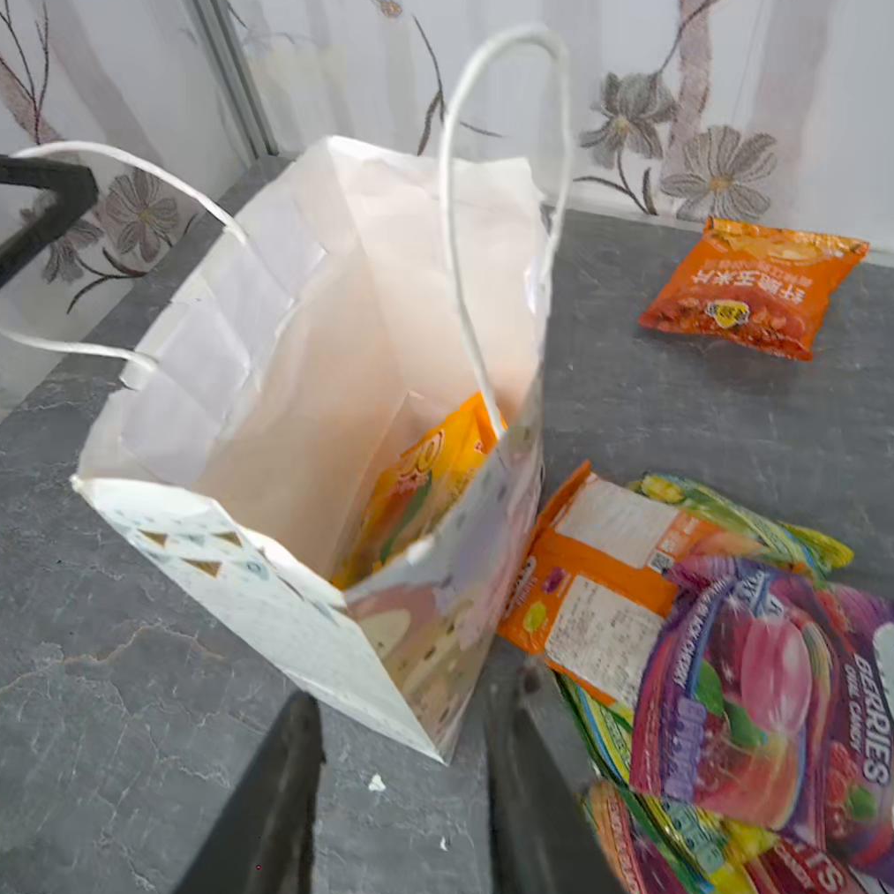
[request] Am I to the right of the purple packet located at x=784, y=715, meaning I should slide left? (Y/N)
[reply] N
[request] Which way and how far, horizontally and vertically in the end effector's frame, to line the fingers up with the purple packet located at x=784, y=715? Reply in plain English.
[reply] To center the purple packet located at x=784, y=715 on the tool axis, the gripper moves 7.1 inches right and 6.5 inches down.
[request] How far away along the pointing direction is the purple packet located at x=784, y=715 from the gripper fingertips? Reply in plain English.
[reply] For the fingertips to be even with the purple packet located at x=784, y=715, the arm must advance 4.7 inches.
